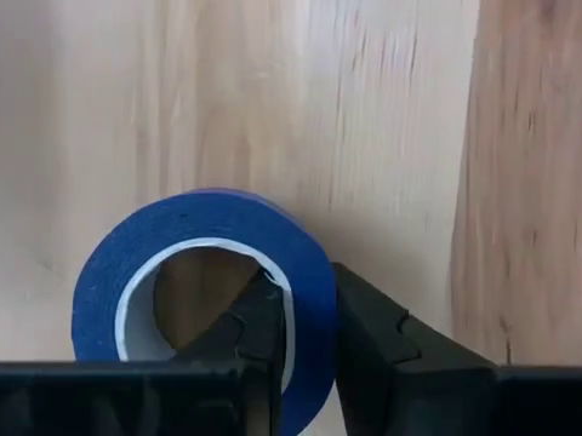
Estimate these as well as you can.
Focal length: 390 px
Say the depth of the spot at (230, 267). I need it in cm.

About 10.4 centimetres.

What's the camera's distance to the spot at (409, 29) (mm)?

About 96 millimetres.

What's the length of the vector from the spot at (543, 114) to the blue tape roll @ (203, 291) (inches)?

About 3.9 inches.

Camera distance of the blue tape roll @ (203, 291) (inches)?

About 4.1 inches.

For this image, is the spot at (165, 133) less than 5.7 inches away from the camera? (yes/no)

Yes.

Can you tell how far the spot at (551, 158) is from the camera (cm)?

About 10.3 centimetres.

